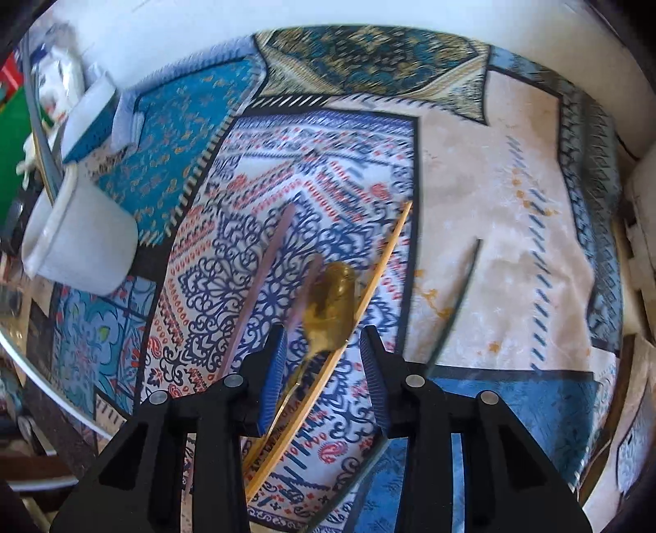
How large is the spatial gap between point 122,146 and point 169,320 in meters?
0.24

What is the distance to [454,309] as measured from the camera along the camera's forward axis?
0.13 m

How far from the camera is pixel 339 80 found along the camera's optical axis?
211 millimetres

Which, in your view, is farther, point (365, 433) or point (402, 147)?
point (402, 147)

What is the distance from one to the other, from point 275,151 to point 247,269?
0.330ft

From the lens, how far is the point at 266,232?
0.541 feet

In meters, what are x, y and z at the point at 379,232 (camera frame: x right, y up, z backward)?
(0.036, 0.024, -0.151)

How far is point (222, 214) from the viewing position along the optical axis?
0.17 meters

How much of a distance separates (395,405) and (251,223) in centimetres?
14.4

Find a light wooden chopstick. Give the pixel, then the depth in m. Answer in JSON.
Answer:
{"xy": [370, 288], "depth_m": 0.143}

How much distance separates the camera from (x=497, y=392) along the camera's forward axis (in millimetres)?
114

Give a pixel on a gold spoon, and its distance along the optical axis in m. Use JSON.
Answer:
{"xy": [329, 303], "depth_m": 0.135}

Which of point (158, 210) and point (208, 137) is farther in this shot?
point (208, 137)

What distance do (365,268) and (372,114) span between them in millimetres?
143

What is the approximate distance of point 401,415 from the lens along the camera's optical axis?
6.5 centimetres

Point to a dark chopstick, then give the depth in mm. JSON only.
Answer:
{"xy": [460, 294], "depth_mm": 135}

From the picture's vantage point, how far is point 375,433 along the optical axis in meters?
0.12

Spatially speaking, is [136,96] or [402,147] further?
[136,96]

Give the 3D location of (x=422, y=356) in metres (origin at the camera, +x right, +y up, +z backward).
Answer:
(0.057, -0.048, -0.129)

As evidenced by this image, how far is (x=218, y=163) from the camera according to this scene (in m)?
0.19
